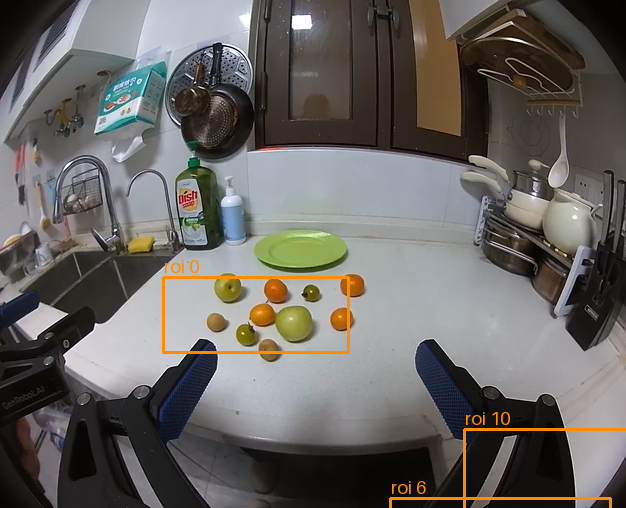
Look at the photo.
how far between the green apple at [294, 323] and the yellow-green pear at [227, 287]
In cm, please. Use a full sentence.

The green apple at [294, 323] and the yellow-green pear at [227, 287] are 14.6 centimeters apart.

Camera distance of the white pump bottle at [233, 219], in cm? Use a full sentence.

Measured from the camera, the white pump bottle at [233, 219] is 59.1 centimeters away.

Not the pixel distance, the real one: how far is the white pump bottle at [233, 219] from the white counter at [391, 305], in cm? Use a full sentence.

The white counter at [391, 305] lies at a distance from the white pump bottle at [233, 219] of about 43.9 centimeters.

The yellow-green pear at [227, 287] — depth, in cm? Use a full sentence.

Measured from the camera, the yellow-green pear at [227, 287] is 38.0 centimeters away.

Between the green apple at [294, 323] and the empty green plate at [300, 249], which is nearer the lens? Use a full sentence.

Of the empty green plate at [300, 249] and the green apple at [294, 323], the camera is closer to the green apple.

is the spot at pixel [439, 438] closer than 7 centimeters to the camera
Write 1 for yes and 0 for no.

0

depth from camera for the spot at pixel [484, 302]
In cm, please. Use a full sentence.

The spot at pixel [484, 302] has a depth from the camera of 39.4 centimeters.

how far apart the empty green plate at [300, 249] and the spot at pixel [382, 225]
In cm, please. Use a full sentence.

The segment joining the empty green plate at [300, 249] and the spot at pixel [382, 225] has a length of 25.0 centimeters.

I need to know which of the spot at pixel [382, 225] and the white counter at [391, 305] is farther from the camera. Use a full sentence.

Comparing the white counter at [391, 305] and the spot at pixel [382, 225], the more distant object is the spot at pixel [382, 225].

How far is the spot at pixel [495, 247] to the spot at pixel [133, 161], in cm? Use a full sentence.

Going straight from the spot at pixel [495, 247] to the spot at pixel [133, 161] covers 115.8 centimeters.

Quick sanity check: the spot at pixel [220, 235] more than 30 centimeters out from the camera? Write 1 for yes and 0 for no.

1

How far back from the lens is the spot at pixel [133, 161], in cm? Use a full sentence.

As far as I can tell, the spot at pixel [133, 161] is 59.0 centimeters from the camera.

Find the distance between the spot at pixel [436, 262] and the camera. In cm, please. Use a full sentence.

From where the picture was taken, the spot at pixel [436, 262] is about 55.0 centimeters away.

